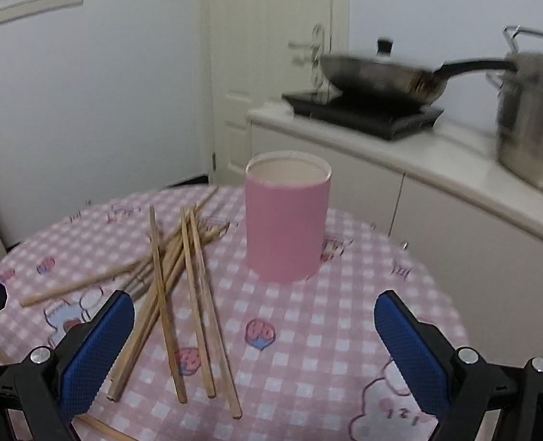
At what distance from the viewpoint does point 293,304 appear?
276 millimetres

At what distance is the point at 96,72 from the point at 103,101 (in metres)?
0.17

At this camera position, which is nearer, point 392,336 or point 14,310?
point 392,336

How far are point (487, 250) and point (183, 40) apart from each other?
5.648 feet

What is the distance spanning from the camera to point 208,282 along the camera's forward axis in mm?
298

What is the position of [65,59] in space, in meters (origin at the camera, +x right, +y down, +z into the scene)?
(-1.002, -0.793, 1.049)

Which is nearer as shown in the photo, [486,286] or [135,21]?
[486,286]

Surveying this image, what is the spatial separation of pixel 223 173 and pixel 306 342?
165.6 centimetres

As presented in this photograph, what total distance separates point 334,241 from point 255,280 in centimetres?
11.7

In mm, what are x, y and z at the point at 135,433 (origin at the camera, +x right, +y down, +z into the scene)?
(-93, 153, 156)

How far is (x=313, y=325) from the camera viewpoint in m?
0.25

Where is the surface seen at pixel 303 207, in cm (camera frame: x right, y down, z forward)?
(2.7, -1.1, 25.5)

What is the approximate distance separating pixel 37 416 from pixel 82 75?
5.314 ft

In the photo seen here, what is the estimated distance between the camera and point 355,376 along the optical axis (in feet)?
0.68

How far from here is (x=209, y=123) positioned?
172.0 centimetres

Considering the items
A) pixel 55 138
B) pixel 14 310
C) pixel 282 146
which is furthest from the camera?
pixel 55 138

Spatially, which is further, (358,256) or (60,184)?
(60,184)

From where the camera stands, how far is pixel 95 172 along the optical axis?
1428mm

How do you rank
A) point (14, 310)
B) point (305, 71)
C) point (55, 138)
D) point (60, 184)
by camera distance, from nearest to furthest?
1. point (14, 310)
2. point (305, 71)
3. point (55, 138)
4. point (60, 184)

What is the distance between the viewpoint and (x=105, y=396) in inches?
6.93

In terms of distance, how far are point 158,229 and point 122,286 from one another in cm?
11.0

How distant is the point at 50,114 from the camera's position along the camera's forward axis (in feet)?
3.67

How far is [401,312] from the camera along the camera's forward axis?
3.83 inches
